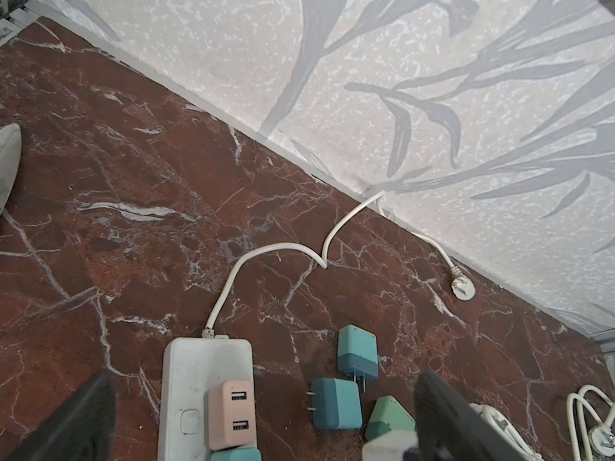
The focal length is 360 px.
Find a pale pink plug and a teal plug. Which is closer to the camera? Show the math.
Pale pink plug: pixel (232, 397), depth ≈ 26.9 cm
Teal plug: pixel (334, 409), depth ≈ 35.5 cm
Comparison: 26.9 < 35.5
Answer: pale pink plug
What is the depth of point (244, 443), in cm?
25.8
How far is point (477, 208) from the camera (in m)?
0.591
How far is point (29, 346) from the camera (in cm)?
28.9
